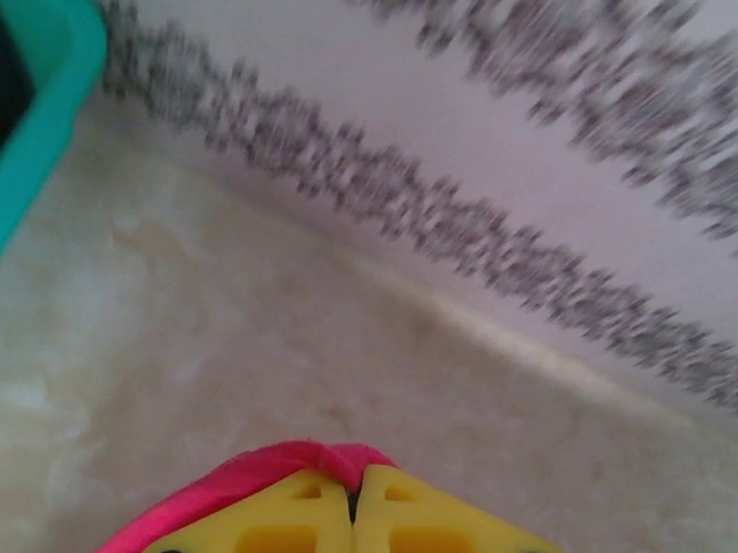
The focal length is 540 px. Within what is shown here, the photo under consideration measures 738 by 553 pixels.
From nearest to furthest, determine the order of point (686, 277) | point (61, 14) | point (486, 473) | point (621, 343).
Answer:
1. point (61, 14)
2. point (686, 277)
3. point (486, 473)
4. point (621, 343)

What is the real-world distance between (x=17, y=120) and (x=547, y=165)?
24.4 centimetres

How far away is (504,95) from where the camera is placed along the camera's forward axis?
238 mm

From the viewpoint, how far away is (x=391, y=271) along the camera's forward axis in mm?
389

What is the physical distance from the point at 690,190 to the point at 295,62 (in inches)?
7.65

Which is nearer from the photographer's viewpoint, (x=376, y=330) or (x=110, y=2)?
(x=110, y=2)

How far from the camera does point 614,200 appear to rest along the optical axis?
0.279m

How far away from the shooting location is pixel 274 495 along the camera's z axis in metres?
0.078

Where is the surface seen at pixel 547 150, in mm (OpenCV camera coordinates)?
(84, -59, 260)

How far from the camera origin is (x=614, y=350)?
16.48 inches

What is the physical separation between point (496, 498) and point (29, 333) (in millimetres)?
309

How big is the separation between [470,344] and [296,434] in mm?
150

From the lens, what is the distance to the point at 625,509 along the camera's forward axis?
1.395 feet

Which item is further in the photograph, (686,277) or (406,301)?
(406,301)

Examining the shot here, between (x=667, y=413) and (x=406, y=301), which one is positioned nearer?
(x=406, y=301)

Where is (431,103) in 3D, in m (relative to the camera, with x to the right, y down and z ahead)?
(0.028, -0.079, 0.251)

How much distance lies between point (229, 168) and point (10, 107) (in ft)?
0.400

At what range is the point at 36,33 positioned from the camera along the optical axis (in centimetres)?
22.3

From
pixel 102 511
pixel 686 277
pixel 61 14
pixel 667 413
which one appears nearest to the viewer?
pixel 61 14

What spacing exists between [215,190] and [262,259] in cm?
5.3

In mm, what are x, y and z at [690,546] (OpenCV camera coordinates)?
(267, 225, 447)

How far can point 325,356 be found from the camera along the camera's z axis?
0.345 m

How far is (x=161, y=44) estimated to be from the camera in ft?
0.837
